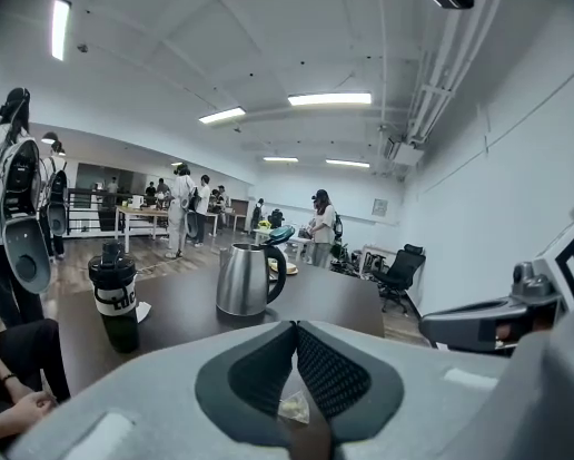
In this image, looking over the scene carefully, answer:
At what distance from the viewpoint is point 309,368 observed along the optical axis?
0.082 m

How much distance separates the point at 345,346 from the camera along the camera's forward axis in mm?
64

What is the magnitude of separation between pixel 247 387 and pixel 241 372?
11 mm

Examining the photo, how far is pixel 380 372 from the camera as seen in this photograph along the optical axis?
46mm

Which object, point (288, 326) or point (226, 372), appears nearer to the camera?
point (226, 372)

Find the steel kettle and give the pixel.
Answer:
(248,279)

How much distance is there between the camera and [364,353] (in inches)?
2.26

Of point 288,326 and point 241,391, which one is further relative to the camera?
point 288,326

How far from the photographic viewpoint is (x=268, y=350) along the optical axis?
0.075 metres

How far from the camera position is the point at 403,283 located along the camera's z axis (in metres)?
2.709

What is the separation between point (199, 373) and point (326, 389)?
64 mm

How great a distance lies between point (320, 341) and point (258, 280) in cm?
43.3

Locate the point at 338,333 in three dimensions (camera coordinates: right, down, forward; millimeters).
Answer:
(28, 56, 79)

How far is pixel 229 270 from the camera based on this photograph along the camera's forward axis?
1.556ft

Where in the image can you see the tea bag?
(293, 407)

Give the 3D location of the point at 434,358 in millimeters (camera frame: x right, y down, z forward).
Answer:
(64, 55, 46)

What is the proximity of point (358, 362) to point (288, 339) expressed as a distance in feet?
0.167

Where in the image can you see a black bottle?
[112, 297]

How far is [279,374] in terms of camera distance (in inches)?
3.23
